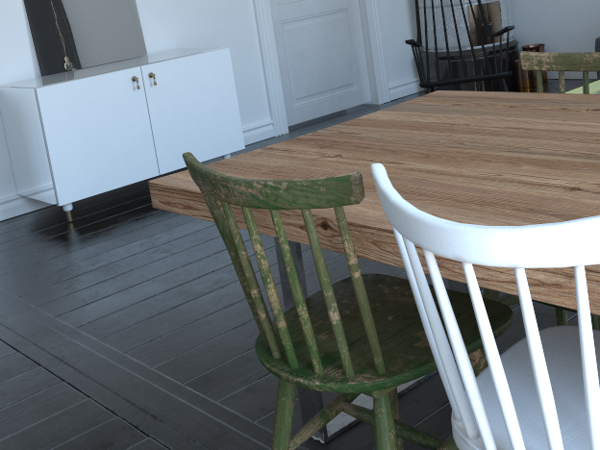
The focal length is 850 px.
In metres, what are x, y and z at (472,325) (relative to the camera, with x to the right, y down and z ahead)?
(0.32, 0.18, 1.62)

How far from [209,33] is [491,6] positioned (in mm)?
2204

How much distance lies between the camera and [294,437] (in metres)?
1.80

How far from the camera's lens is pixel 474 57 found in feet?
16.7

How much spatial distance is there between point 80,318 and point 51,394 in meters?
0.57

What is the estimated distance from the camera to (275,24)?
5811 mm

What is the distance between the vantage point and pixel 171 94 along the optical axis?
4648 millimetres

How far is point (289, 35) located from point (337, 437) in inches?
165

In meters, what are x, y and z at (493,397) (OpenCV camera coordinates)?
(0.30, 0.27, 1.38)

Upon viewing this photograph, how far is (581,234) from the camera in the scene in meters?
0.95

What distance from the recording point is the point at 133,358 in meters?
2.77

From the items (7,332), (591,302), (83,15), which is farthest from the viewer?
(83,15)

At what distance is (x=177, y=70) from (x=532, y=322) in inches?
152

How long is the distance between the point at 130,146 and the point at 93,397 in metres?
2.21

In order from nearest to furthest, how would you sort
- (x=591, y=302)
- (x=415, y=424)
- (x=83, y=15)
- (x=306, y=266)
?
(x=591, y=302) → (x=415, y=424) → (x=306, y=266) → (x=83, y=15)

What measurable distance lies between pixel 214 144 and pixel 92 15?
104cm

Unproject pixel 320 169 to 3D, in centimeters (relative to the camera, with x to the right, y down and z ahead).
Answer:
(4, -12, 180)

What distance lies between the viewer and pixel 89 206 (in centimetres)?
473

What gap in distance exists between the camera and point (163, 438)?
7.46ft

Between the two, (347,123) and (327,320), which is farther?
(347,123)

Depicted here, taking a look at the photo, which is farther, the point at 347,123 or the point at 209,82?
the point at 209,82

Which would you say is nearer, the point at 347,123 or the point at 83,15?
the point at 347,123

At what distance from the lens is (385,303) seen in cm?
178
